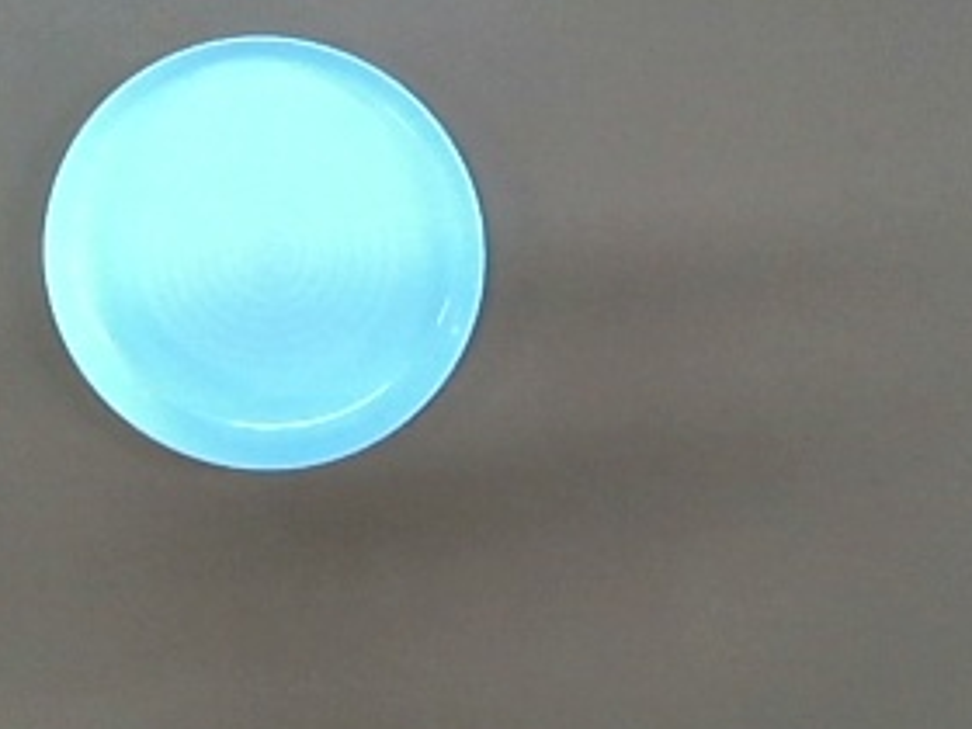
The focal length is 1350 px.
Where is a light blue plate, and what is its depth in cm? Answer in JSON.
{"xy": [265, 223], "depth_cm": 57.2}
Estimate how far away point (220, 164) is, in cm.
56.6
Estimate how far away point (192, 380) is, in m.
0.59
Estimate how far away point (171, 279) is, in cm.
57.6
